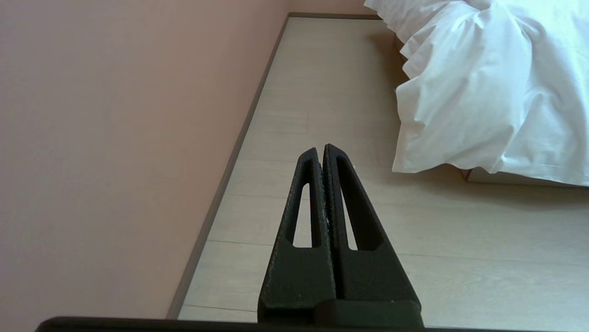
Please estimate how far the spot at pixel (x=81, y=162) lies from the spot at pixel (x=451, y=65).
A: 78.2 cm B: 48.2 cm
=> A
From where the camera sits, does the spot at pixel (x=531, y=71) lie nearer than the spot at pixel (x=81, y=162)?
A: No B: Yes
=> A
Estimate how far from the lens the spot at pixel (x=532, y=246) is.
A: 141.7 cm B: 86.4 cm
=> B
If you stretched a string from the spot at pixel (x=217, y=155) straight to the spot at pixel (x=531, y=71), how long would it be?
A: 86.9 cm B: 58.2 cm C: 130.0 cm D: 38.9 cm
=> A
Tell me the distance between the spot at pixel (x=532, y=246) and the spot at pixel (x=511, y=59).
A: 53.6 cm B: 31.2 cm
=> A
